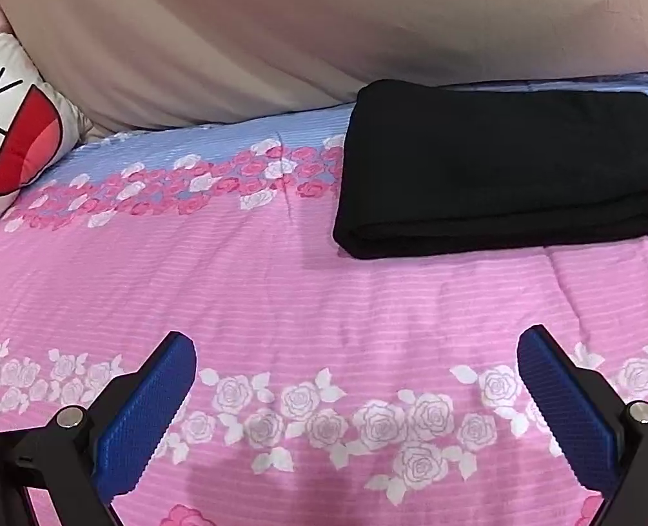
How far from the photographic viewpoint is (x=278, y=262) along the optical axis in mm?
298

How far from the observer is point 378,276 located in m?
0.27

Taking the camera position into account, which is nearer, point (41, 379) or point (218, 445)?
point (218, 445)

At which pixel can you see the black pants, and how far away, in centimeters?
(524,165), 23.1 centimeters

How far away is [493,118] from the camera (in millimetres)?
288

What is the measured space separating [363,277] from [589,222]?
15.6 cm

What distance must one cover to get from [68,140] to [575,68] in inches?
31.31

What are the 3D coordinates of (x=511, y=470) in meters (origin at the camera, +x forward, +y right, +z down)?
(0.146, 0.081, 0.096)

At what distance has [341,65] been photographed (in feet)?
1.40

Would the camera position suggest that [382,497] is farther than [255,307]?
No

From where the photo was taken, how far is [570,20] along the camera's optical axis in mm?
308

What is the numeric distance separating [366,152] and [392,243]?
0.07 meters

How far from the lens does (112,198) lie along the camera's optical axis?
448 millimetres

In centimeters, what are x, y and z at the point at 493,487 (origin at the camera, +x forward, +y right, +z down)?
(14.4, 7.2, 10.2)

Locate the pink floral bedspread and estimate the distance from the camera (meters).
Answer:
(291, 298), 0.269 meters

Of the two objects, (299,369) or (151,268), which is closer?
(299,369)

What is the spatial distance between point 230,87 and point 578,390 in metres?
0.52

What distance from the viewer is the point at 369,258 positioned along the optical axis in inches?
10.80

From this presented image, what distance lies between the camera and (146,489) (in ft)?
0.57
